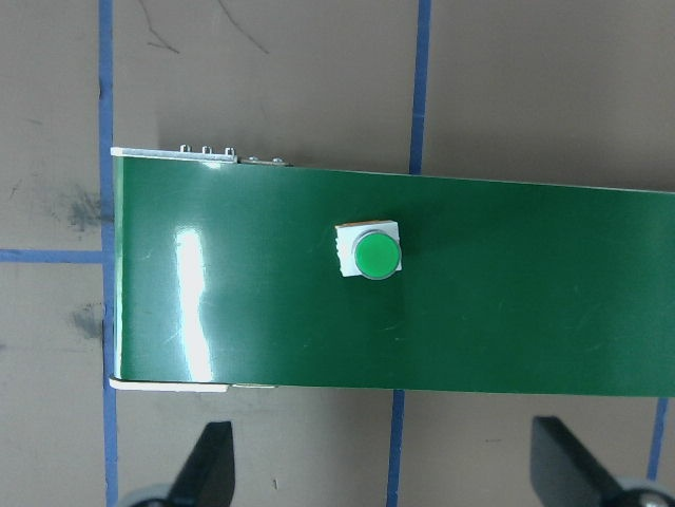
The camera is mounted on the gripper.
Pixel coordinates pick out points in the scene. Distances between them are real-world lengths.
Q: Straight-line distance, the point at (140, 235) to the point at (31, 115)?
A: 14.8 centimeters
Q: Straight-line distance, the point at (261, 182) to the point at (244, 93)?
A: 9.7 centimeters
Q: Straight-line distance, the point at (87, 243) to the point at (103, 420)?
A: 14.8 centimeters
